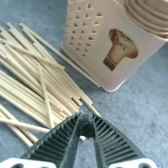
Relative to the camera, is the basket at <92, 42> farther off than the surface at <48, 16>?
No.
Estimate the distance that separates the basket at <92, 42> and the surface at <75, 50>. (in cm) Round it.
Just about 6 cm.
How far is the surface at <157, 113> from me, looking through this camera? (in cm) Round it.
31 cm from the camera.
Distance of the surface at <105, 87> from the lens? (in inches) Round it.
The depth is 12 in.
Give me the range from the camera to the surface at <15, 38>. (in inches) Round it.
Maybe 12 in.
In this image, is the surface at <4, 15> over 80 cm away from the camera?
No.
